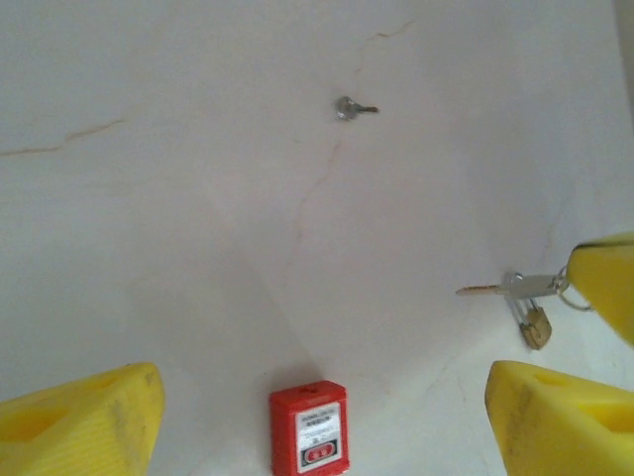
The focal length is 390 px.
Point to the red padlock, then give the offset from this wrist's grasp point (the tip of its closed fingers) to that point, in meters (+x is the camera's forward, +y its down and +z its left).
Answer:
[309,429], offset (0.106, 0.064, 0.006)

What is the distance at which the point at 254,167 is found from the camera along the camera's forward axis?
0.705ft

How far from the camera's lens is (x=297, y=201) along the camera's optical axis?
0.751ft

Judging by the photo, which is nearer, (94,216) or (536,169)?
(94,216)

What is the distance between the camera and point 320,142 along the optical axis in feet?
0.789

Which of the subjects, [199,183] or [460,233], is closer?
[199,183]

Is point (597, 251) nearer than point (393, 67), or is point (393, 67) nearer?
point (597, 251)

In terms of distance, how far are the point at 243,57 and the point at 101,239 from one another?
0.123 m

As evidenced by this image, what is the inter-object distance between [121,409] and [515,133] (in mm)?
389

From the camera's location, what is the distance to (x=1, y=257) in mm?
152

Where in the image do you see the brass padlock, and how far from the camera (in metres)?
(535, 328), 0.341 metres

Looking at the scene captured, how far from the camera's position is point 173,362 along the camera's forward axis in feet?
0.607

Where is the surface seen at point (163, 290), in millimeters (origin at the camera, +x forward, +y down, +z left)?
(185, 25, 73)

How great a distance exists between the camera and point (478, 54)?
34.1cm

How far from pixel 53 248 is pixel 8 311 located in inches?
1.14

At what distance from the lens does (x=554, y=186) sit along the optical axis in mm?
398

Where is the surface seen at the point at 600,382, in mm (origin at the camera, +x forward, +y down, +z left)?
(427, 160, -314)

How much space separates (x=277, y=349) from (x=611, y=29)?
2.001 ft

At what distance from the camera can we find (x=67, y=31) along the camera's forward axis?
17.0 centimetres
